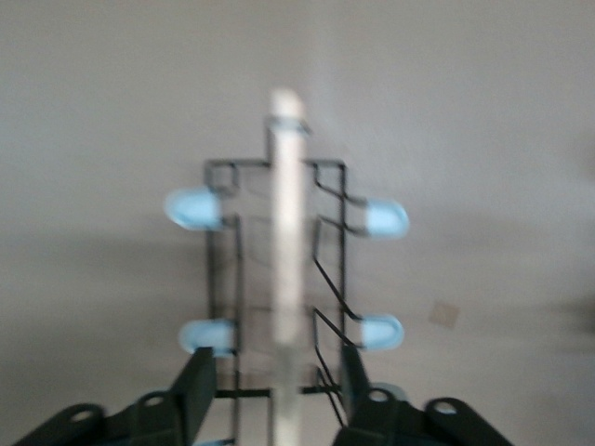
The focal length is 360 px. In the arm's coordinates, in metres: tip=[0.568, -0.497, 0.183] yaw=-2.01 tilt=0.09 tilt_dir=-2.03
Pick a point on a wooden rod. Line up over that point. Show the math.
Wooden rod: at (285, 232)
Spot straight below the gripper: (273, 294)
Gap right in the image ≈ 0.010 m
Gap up in the image ≈ 0.048 m
Image right, in the arm's axes = (cos(yaw), sin(yaw)) = (cos(-2.01), sin(-2.01)) = (-0.425, -0.905)
Image up, in the arm's axes = (-sin(yaw), cos(yaw)) = (0.905, -0.425)
Move = gap right × image right + gap up × image up = 0.010 × (-0.425, -0.905) + 0.048 × (0.905, -0.425) = (0.039, -0.029) m
Target = tip + move = (0.568, -0.497) + (0.039, -0.029) = (0.607, -0.526) m
Length of the move = √(0.039² + (-0.029)²) = 0.049 m
Lined up before moving (within 0.02 m)? 0.049 ≥ 0.02, so no
